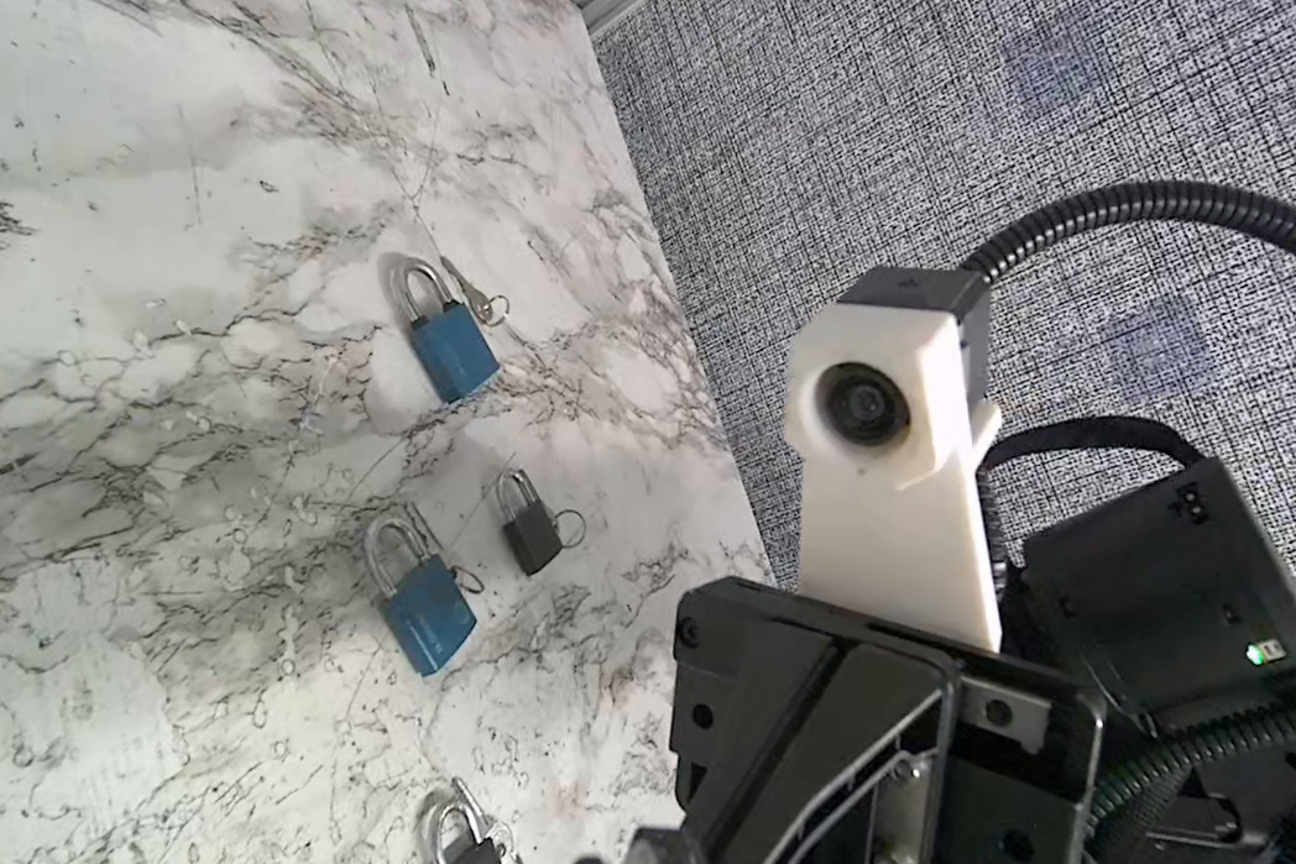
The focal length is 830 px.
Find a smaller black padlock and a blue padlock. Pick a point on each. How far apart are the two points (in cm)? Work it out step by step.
Smaller black padlock: at (532, 534), depth ≈ 43.1 cm
Blue padlock: at (426, 607), depth ≈ 34.5 cm
Gap in the image plane ≈ 4.0 cm
Depth gap = 43.1 - 34.5 = 8.6 cm
Distance = √(gap in the image plane² + depth gap²) = √(4.0² + 8.6²) = 9.5 cm
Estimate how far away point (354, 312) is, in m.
0.390
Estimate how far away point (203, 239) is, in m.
0.330
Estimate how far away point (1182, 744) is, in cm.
24.1
